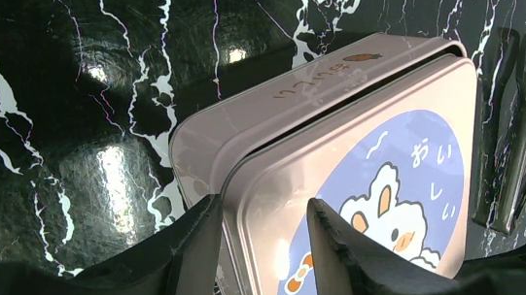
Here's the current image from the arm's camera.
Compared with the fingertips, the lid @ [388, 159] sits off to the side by 6.3 cm to the right.
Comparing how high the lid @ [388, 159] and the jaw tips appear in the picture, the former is higher.
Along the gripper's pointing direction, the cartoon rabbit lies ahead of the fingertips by 3.6 cm.
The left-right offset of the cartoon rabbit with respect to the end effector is 7.9 cm to the right.
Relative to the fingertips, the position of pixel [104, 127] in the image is higher.
